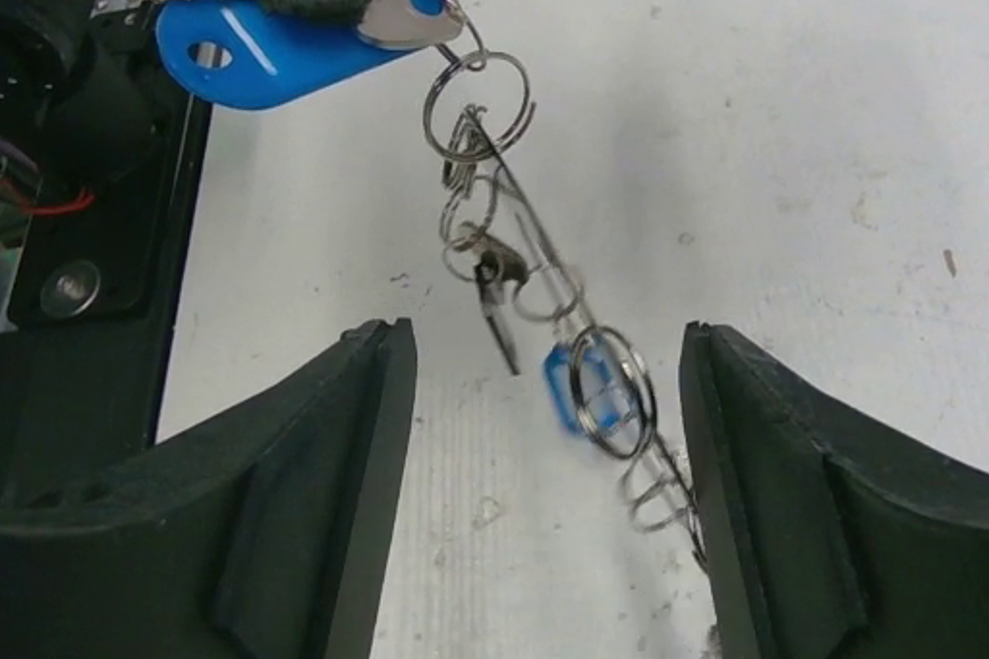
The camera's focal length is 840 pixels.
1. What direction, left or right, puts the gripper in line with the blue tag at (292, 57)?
Pretty sure it's left.
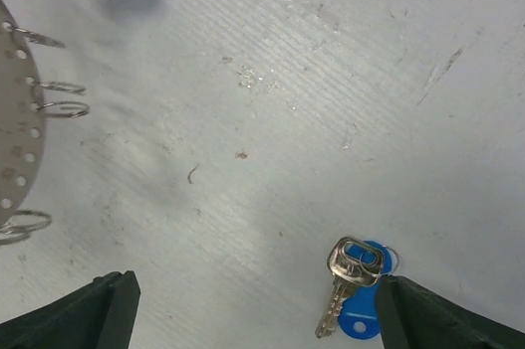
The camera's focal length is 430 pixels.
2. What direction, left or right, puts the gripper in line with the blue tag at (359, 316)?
Pretty sure it's right.
